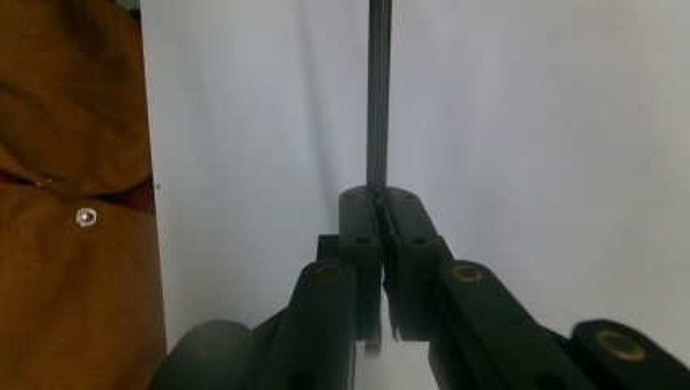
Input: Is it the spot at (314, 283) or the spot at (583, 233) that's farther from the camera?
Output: the spot at (583, 233)
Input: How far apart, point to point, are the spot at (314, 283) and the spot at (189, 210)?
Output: around 5.2 in
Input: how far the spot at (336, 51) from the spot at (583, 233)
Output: around 6.0 in
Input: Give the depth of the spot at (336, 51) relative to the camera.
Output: around 7.2 in
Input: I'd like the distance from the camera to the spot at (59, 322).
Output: around 7.7 in
